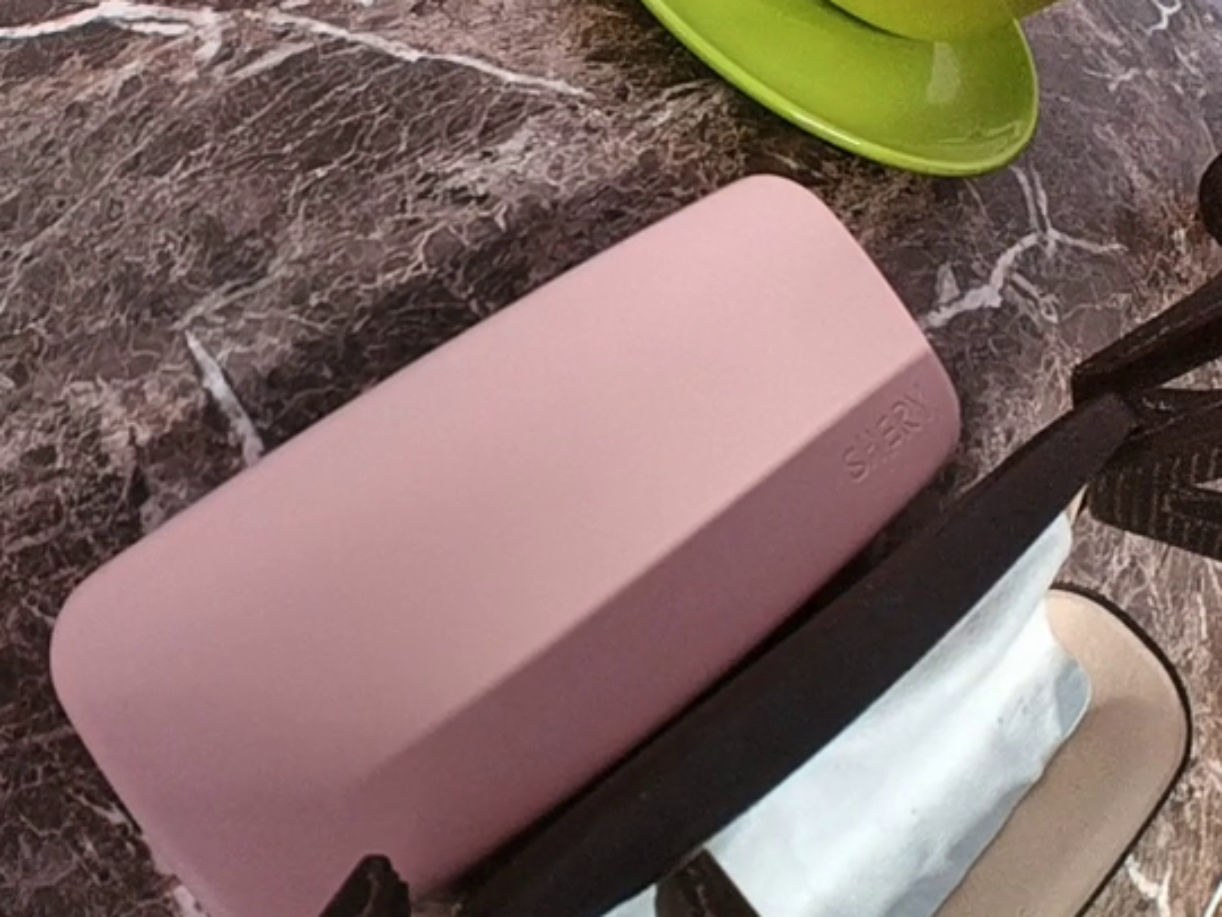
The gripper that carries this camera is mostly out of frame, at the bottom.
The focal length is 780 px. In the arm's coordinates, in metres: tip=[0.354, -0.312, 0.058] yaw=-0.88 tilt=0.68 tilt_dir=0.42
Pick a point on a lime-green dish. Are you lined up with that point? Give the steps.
Lime-green dish: at (936, 109)
Where the gripper would land if lowered straight down: (536, 886)
Gap right in the image: about 0.130 m
Gap up in the image: about 0.176 m
Image right, in the arm's axes = (cos(yaw), sin(yaw)) = (cos(-0.88), sin(-0.88)) = (0.637, -0.771)
Image up, in the arm's axes = (-sin(yaw), cos(yaw)) = (0.771, 0.637)
Move = gap right * image right + gap up * image up = 0.130 * (0.637, -0.771) + 0.176 * (0.771, 0.637) = (0.219, 0.012) m
New position = tip + move = (0.354, -0.312) + (0.219, 0.012) = (0.573, -0.300) m
Length of the move = sqrt(0.219^2 + 0.012^2) = 0.219 m
Lined up (within 0.02 m)? 0.219 >= 0.02, so no
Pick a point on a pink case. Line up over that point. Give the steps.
Pink case: at (389, 642)
Where the gripper would land if lowered straight down: (536, 886)
Gap right in the image: about -0.018 m
Gap up in the image: about 0.033 m
Image right, in the arm's axes = (cos(yaw), sin(yaw)) = (cos(-0.88), sin(-0.88)) = (0.637, -0.771)
Image up, in the arm's axes = (-sin(yaw), cos(yaw)) = (0.771, 0.637)
Move = gap right * image right + gap up * image up = -0.018 * (0.637, -0.771) + 0.033 * (0.771, 0.637) = (0.014, 0.035) m
New position = tip + move = (0.354, -0.312) + (0.014, 0.035) = (0.368, -0.277) m
Length of the move = sqrt(0.014^2 + 0.035^2) = 0.038 m
Lined up already (within 0.02 m)? 0.038 >= 0.02, so no
